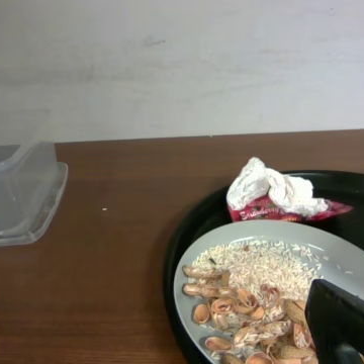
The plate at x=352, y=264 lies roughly 28.8 cm from the fingertips.
